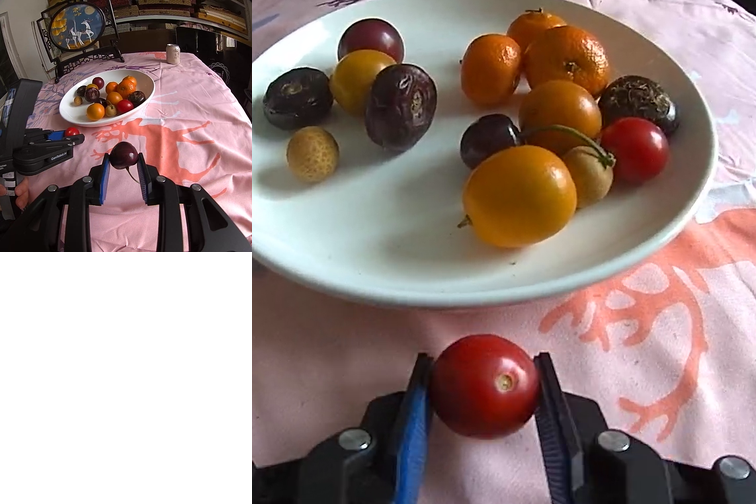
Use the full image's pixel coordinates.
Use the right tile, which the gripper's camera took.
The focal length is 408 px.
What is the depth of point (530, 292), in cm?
11.3
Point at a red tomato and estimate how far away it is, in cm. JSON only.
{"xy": [485, 386], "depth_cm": 9.9}
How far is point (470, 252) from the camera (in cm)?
15.4
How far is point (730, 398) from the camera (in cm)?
12.8
